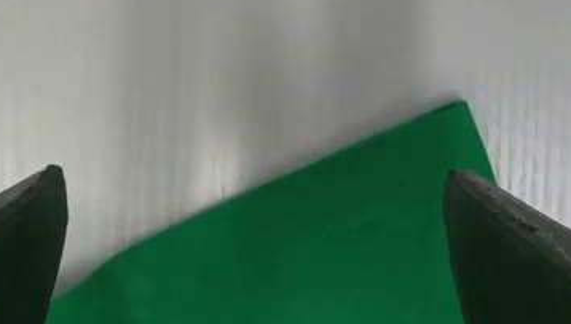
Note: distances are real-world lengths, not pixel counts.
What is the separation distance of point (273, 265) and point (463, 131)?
0.064 m

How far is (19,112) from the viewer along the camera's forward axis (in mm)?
193

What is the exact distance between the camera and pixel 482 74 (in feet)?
0.607

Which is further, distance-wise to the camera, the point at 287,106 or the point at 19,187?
the point at 287,106

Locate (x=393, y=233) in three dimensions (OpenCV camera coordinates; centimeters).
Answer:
(3.0, 1.9, 19.4)

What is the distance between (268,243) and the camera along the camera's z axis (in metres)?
0.196

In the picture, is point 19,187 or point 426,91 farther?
point 426,91

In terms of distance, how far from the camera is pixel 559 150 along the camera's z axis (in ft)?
0.618

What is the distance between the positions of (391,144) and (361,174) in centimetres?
1.2

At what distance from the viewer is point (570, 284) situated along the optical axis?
0.092 meters

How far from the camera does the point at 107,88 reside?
19.1 centimetres

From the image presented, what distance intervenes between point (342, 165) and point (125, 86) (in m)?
0.064

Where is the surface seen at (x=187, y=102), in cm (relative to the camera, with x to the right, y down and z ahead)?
(-2.7, -1.6, 19.0)

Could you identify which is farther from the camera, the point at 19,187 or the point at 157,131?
the point at 157,131

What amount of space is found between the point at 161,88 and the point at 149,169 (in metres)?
0.023

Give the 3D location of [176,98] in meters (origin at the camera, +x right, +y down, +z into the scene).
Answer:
(-0.030, -0.018, 0.190)

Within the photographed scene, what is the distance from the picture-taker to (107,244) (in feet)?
0.655

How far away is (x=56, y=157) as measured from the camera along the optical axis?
0.195m

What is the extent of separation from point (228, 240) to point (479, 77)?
0.082 m

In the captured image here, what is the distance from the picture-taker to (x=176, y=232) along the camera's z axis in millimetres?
197

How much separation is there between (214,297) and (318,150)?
51 mm
